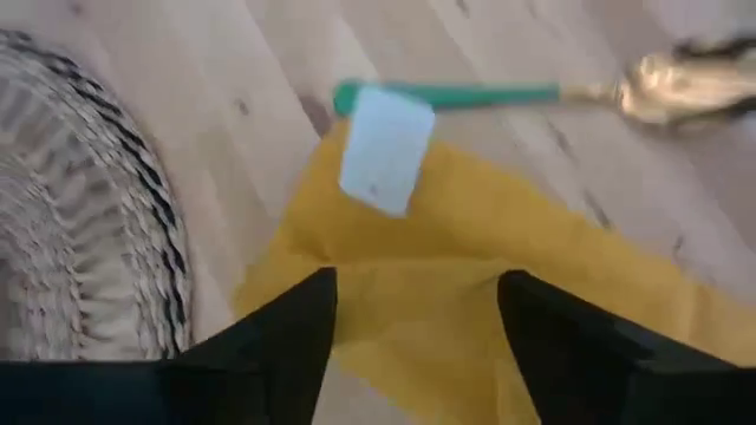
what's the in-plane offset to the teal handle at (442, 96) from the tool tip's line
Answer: Right: 0.9 inches; up: 1.8 inches.
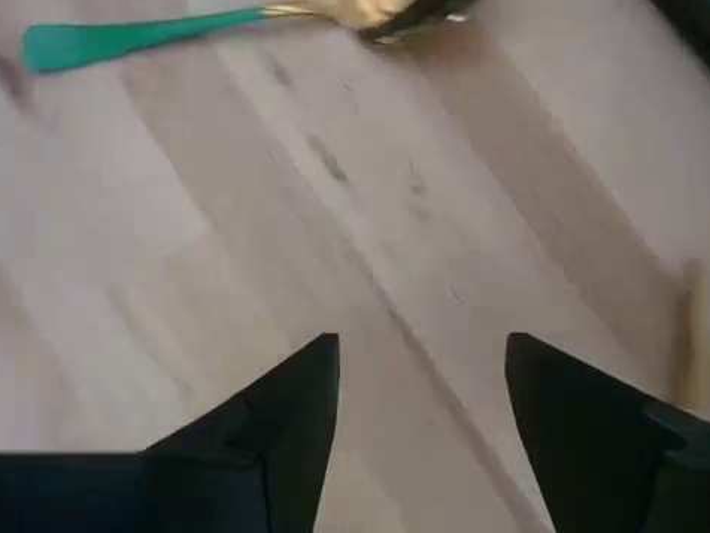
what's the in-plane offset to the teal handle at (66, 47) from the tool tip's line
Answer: Left: 5.7 inches; up: 2.9 inches.
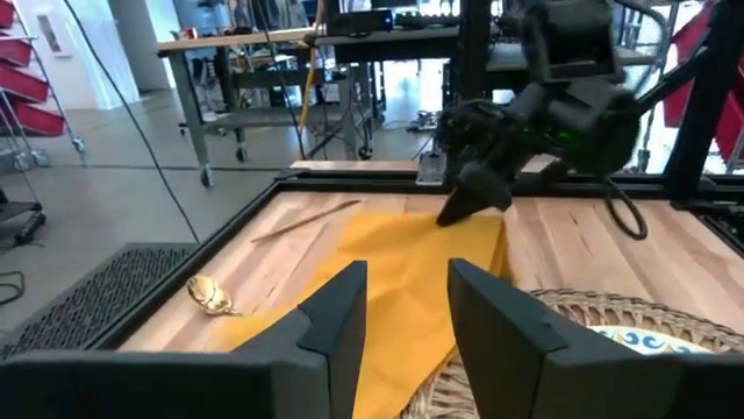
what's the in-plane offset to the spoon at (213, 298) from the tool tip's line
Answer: Left: 8.1 inches; down: 7.7 inches.
